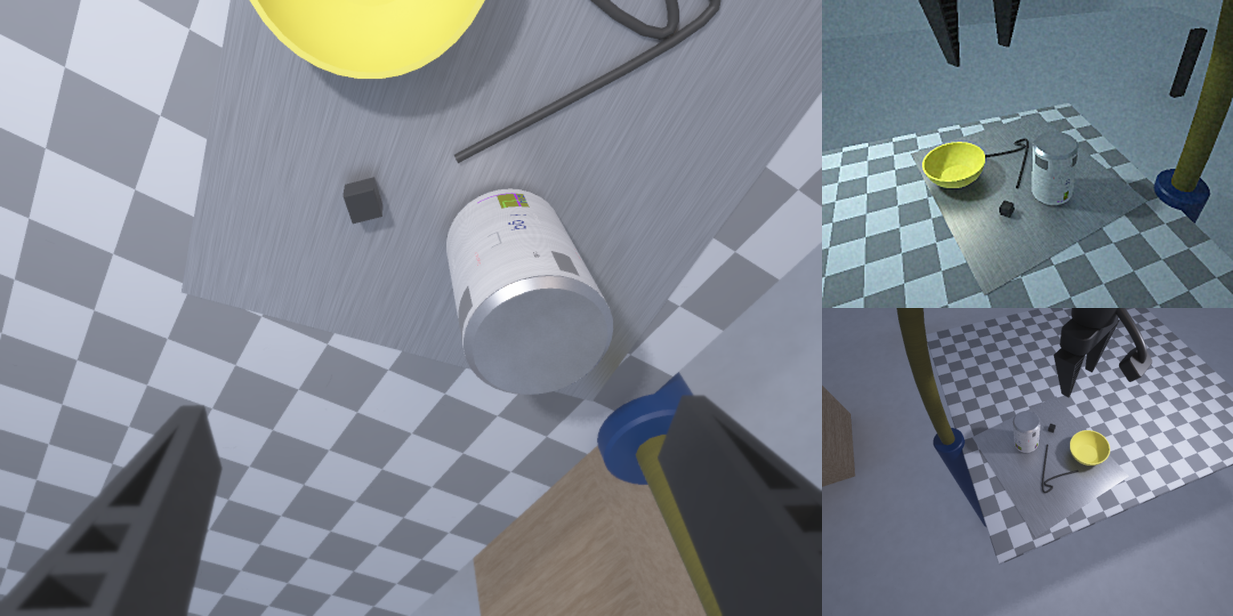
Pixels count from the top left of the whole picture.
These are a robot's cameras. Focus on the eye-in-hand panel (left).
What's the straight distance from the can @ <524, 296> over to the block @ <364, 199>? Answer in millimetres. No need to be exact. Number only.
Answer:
120
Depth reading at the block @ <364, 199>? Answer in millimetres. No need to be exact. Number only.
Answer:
330
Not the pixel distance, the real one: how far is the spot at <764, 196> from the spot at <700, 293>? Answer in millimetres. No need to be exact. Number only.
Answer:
75
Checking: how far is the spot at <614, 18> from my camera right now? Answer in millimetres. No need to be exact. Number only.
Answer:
293
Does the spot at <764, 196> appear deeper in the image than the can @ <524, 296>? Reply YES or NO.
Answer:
YES
